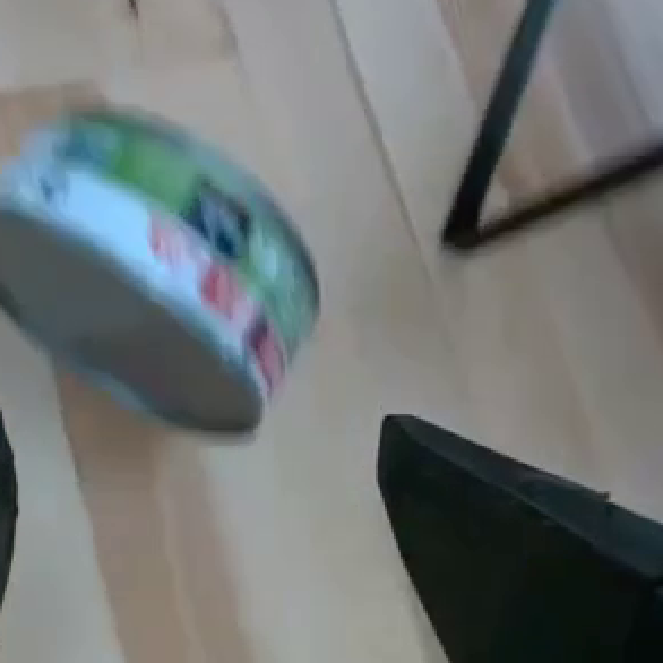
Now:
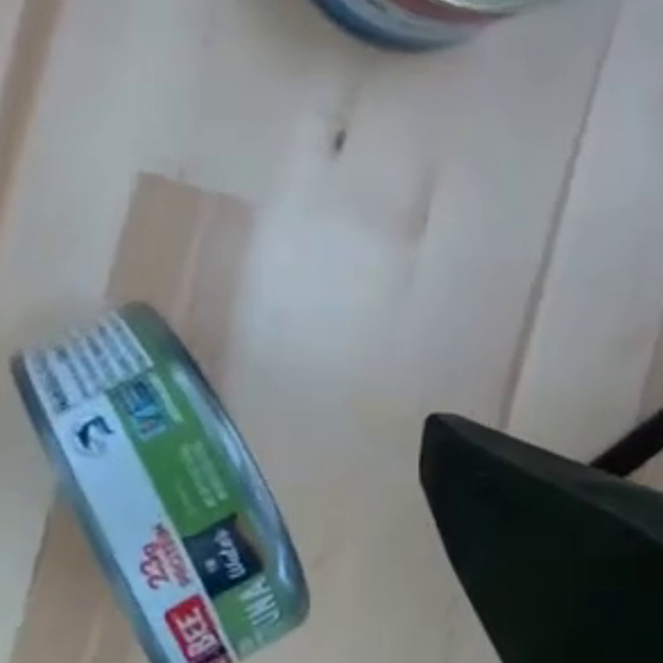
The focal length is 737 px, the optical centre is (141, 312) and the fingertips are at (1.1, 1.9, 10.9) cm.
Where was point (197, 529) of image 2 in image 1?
[184, 196]
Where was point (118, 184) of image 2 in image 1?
out of view
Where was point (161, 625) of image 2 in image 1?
[201, 310]
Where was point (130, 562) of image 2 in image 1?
[143, 260]
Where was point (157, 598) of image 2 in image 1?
[184, 281]
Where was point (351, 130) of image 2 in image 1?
out of view
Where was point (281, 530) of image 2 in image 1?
[252, 195]
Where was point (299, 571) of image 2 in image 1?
[286, 227]
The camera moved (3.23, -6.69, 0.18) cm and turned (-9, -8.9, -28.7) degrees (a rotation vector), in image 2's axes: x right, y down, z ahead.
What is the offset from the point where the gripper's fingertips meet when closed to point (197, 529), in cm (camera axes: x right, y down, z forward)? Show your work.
Same point in image 1: (184, 196)
Lens distortion: small
Without the rotation = (184, 196) rotated by (9, 8.9, 28.7) degrees = (384, 140)
Disparity in y = 140 − 529 = -389 px
Pixels from centre = 140 − 312 = -172 px
Depth = (focal length × move down − pixels from centre × move ahead) ÷ disparity = (737 × (-6.69) − (-172) × 0.18) ÷ (-389) = (-4930.53 − (-30.96)) ÷ (-389) = -4899.57 ÷ (-389) = 12.6 cm
Right of the camera = (x − centre x) × depth ÷ focal length = (197 − 141) × 12.6 ÷ 737 = 1.0 cm
Down from the camera = (y − centre y) × depth ÷ focal length = (529 − 312) × 12.6 ÷ 737 = 3.7 cm
Offset = (right, down, depth) − fingertips = (1.0, 3.7, 12.6) − (1.1, 1.9, 10.9) = (-0.1, 1.8, 1.7) cm
Would the fingertips close on that exact spot? no
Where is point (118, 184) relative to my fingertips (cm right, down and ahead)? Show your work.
Same point in image 1: out of view, so can't triangulate
Depth ≈ 21.1 cm
Right of the camera = (x − centre x) × depth ÷ focal length = (118 − 141) × 21.1 ÷ 737 = -0.7 cm
Down from the camera = (y − centre y) × depth ÷ focal length = (184 − 312) × 21.1 ÷ 737 = -3.7 cm
Offset = (right, down, depth) − fingertips = (-0.7, -3.7, 21.1) − (1.1, 1.9, 10.9) = (-1.8, -5.6, 10.2) cm
Would the fingertips close on that exact spot? no
